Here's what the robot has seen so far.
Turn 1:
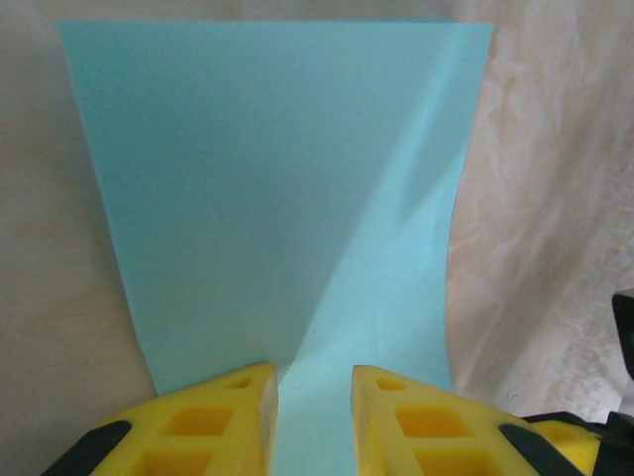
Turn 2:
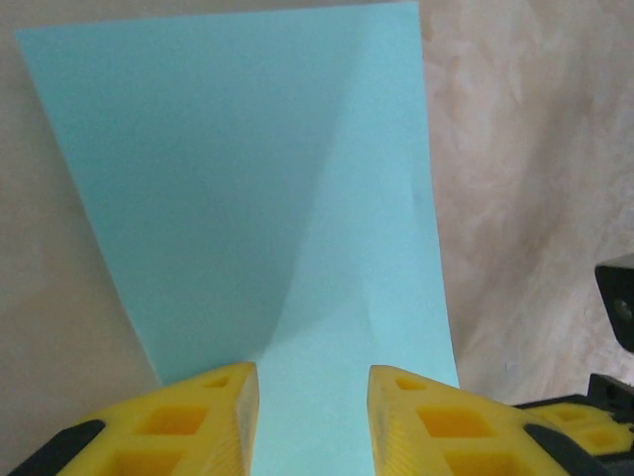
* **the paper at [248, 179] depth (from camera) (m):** 0.096
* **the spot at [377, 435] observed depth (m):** 0.085
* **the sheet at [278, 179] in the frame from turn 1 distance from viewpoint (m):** 0.082
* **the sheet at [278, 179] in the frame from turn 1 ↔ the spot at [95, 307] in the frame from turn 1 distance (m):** 0.042
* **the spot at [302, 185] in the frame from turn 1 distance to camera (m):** 0.086
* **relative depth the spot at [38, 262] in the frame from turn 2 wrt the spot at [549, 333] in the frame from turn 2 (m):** -0.177
